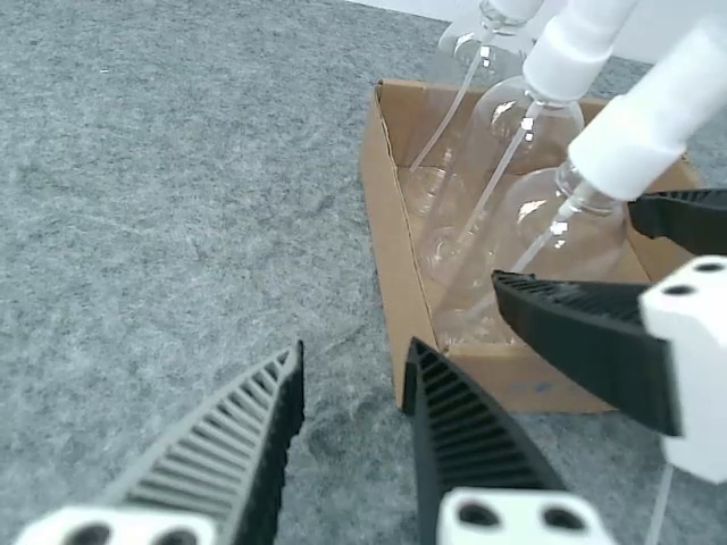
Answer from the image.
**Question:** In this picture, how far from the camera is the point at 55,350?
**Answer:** 19.5 cm

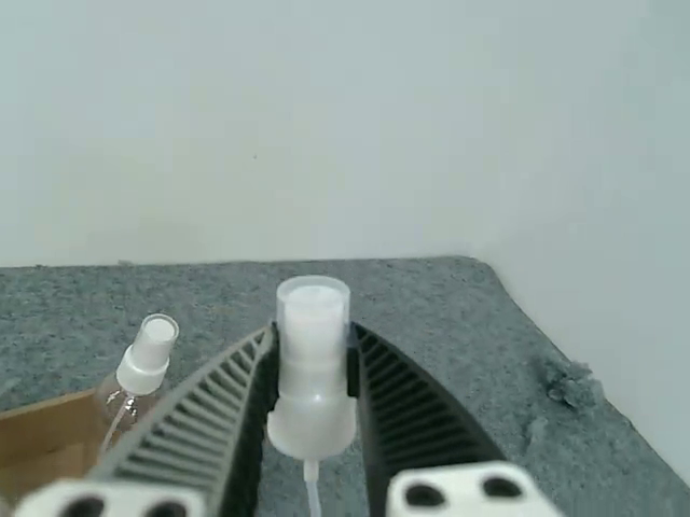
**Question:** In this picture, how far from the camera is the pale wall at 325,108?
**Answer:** 49.4 cm

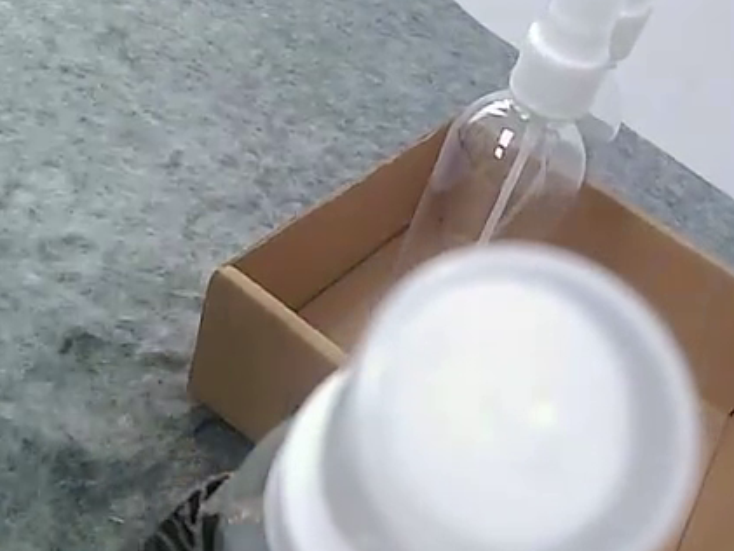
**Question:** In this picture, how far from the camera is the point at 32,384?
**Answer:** 22.9 cm

